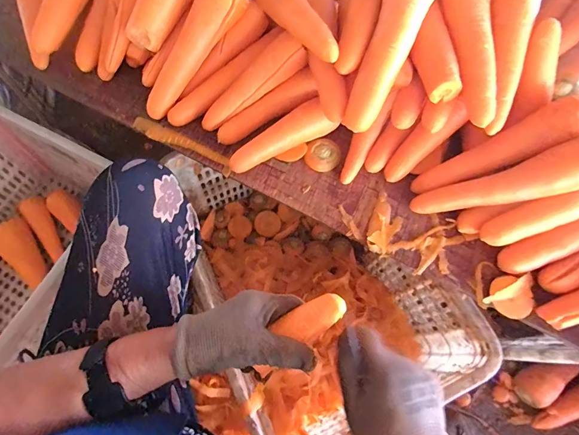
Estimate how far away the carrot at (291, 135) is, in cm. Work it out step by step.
Opposite edges: (230, 164), (326, 116)
Actual span ≈ 15.4 cm
Span in pixels = √((326 - 230)² + (164 - 116)²) = 107 px
Focal length ≈ 350 px
Distance from the camera = focal length · actual span / span in pixels = 350 · 15.4 / 107 = 50.4 cm
